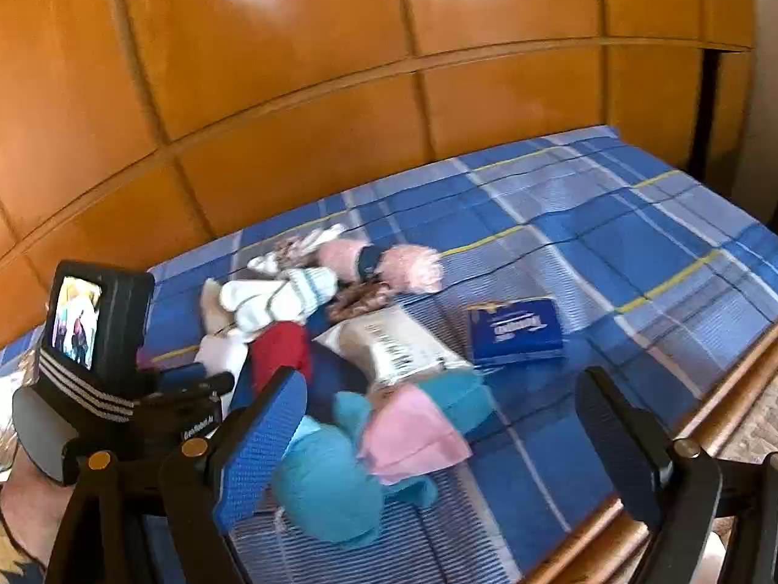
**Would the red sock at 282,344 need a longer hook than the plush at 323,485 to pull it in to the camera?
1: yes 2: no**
1

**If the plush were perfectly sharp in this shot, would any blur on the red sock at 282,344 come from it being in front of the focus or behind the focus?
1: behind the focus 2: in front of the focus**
1

